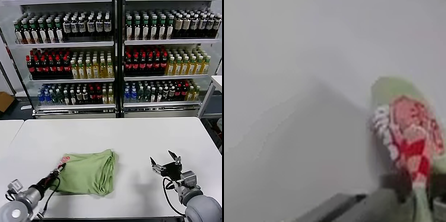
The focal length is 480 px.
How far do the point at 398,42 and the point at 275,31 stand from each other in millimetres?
135

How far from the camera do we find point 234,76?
0.241 m

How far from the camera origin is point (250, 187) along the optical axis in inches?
8.42

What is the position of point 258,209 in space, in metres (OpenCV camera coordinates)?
(-0.031, 0.041, 0.211)

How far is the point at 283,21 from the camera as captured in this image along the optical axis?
28.9cm

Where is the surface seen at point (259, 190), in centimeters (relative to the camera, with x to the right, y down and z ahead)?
(-3.2, 3.4, 21.6)

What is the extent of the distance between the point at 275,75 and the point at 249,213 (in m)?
0.081

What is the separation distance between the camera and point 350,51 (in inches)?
12.79

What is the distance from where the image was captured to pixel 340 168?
258 mm

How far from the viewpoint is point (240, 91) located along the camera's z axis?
0.238m

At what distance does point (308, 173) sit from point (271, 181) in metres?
0.024

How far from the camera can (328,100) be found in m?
0.282

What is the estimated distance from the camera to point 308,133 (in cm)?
25.6

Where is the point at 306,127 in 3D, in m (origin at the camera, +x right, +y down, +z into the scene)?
(-0.014, 0.008, 0.257)

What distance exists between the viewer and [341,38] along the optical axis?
326mm

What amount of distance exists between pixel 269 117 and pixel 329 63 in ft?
0.238
